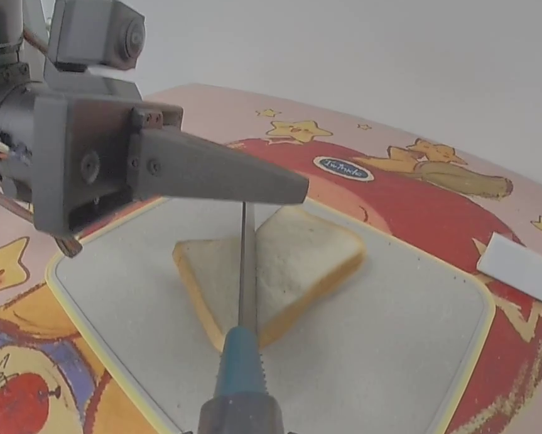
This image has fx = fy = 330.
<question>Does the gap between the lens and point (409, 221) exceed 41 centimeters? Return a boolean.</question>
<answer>false</answer>
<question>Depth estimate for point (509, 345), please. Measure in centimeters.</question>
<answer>Estimated at 16.0 centimeters.</answer>
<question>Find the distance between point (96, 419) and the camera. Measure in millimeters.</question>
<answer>Looks like 121 millimeters.</answer>
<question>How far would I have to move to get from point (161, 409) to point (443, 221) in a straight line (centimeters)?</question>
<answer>They're about 25.3 centimeters apart.</answer>
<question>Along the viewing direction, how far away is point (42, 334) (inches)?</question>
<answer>6.2 inches, roughly.</answer>
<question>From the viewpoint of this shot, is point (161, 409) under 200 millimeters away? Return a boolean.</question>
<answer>true</answer>
